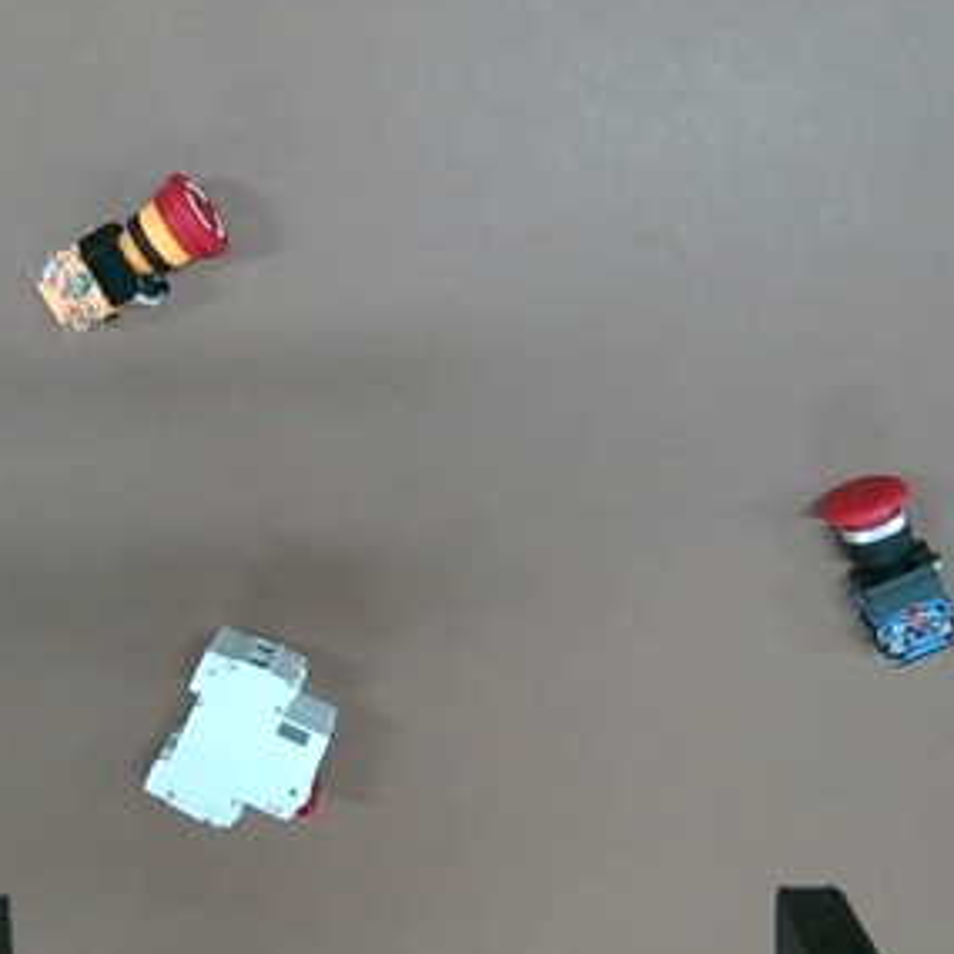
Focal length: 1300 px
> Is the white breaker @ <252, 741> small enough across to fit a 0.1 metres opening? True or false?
true
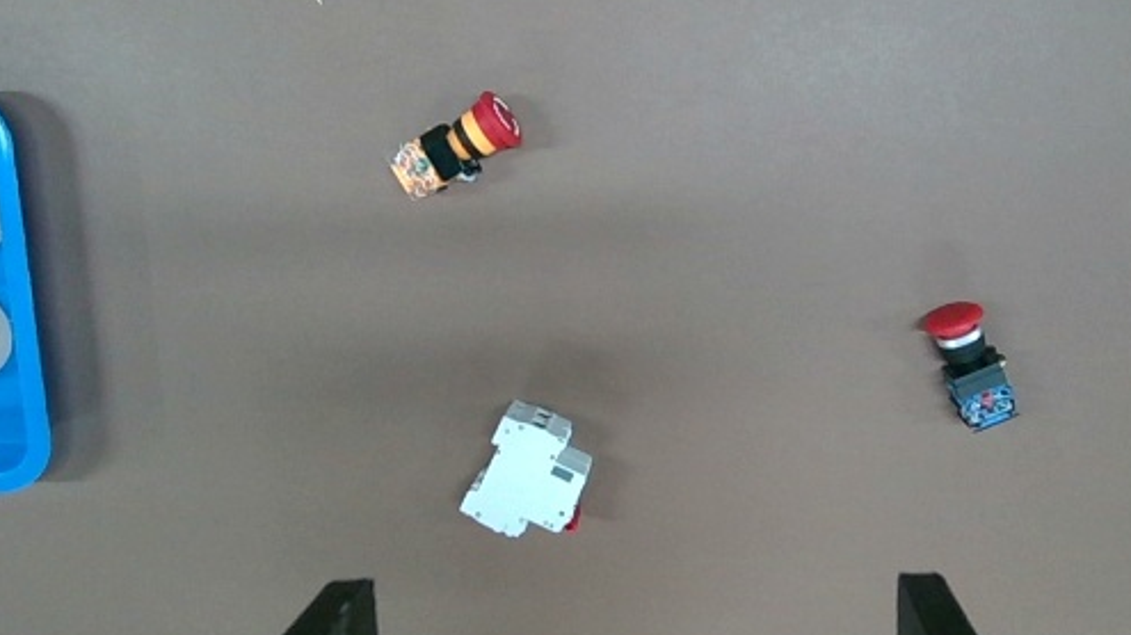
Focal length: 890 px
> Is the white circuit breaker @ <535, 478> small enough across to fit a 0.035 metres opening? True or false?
false
